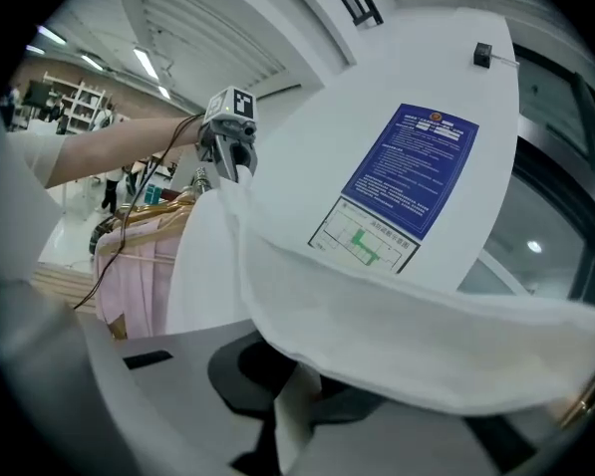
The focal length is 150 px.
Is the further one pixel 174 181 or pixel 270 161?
pixel 174 181

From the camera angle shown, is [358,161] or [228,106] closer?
[228,106]

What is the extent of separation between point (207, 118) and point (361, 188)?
0.451 m

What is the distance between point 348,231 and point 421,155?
0.335 meters

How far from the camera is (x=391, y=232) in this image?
37.4 centimetres

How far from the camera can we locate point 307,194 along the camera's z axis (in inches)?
23.90

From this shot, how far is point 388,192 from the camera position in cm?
39.3

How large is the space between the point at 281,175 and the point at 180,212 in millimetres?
557

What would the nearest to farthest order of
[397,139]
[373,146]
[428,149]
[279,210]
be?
[428,149]
[397,139]
[373,146]
[279,210]

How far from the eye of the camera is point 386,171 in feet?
1.332

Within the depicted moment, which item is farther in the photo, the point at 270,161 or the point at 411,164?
the point at 270,161

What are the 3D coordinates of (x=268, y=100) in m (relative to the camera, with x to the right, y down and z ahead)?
(-0.337, -1.486, 1.282)

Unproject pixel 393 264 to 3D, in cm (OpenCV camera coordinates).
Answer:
(25.6, 7.2, 35.7)

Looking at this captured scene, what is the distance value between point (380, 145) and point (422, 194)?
0.767 ft

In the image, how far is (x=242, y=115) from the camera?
0.228 meters

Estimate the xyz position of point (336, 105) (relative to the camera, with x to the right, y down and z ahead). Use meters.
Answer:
(0.193, -0.703, 0.622)

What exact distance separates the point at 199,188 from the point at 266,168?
60.5 cm

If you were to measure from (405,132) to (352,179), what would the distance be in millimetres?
255

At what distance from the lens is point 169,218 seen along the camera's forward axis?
0.992ft

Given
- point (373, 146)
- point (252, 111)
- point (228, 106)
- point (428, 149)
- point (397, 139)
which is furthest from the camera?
point (373, 146)

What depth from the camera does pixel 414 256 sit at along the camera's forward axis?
325 mm

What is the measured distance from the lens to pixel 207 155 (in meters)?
0.267

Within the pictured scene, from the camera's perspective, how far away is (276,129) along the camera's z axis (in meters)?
0.948
